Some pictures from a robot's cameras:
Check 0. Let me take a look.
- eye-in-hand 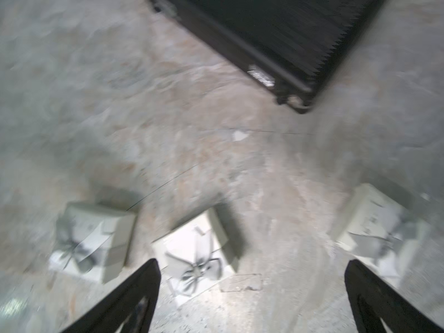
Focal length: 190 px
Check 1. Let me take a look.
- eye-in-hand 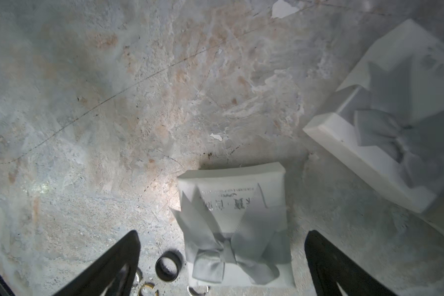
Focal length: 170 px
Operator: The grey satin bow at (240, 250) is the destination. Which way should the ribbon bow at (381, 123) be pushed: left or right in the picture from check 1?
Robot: Left.
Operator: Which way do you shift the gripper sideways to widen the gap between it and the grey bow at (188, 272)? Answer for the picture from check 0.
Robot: Right.
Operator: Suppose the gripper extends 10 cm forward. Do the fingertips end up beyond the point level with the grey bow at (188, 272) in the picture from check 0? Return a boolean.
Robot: True
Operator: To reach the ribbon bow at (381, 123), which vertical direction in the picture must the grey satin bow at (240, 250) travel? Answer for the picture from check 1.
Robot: Up.
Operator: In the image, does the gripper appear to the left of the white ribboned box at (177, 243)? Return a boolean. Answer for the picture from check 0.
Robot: False
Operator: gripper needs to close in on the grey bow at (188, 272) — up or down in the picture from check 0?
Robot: Down.
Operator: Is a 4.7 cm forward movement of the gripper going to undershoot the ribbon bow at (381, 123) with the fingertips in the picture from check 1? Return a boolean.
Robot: False
